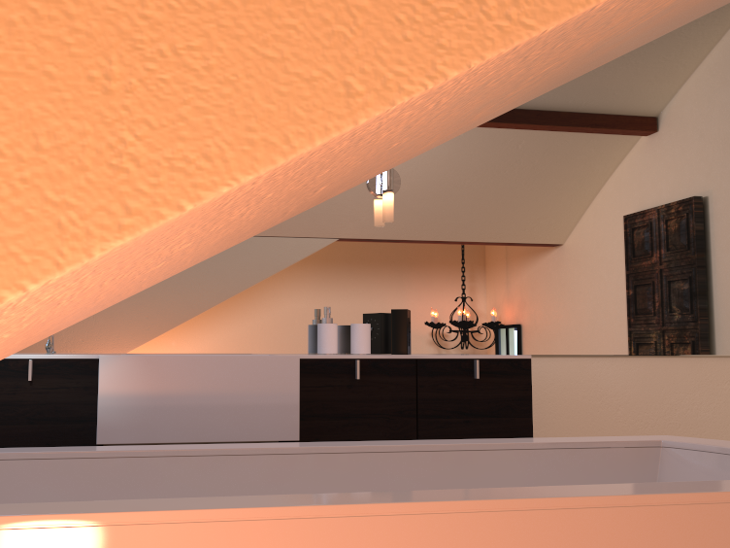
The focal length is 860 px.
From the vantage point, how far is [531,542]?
4.20ft

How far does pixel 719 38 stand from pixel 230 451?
298cm

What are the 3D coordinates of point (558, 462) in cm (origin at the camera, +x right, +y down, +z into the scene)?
(45, 44, 204)

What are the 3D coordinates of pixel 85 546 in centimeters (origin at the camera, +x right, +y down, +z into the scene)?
(-37, 36, 113)

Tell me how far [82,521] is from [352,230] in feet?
7.30

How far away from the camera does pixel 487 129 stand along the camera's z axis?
3460 millimetres

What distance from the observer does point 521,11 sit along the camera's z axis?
356mm

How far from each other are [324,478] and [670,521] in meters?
0.80

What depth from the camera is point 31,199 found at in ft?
0.98

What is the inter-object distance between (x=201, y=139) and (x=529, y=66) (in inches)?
8.7

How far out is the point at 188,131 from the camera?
314 millimetres

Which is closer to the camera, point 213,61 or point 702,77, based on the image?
point 213,61

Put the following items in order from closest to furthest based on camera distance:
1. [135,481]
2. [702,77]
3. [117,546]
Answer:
[117,546], [135,481], [702,77]

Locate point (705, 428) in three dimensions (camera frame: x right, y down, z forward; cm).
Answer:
(138, 62, 357)

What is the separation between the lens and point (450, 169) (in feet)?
11.2

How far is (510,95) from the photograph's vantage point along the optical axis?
614 mm

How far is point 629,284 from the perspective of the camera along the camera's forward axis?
3531 millimetres

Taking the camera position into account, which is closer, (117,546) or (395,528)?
(117,546)

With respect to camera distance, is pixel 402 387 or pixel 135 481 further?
pixel 402 387

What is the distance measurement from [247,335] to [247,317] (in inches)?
2.7

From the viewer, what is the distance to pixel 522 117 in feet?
11.5

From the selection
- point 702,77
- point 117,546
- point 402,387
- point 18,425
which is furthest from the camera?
point 702,77

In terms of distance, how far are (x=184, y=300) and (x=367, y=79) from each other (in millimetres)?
2837
